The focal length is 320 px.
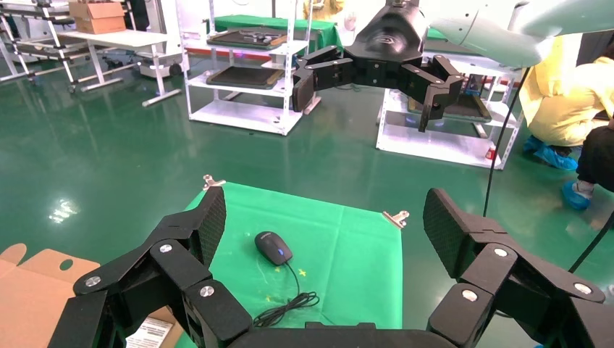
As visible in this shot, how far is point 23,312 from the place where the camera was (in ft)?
1.938

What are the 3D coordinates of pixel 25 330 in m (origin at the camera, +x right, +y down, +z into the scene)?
(-0.506, 0.275, 0.562)

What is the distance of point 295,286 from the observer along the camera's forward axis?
26.74 inches

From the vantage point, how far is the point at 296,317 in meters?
0.613

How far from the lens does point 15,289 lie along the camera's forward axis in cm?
63.2

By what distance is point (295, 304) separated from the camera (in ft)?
2.080

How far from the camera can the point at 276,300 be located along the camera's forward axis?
0.647 m

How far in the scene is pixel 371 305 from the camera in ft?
2.135

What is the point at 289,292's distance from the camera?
667mm

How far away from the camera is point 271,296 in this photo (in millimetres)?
655
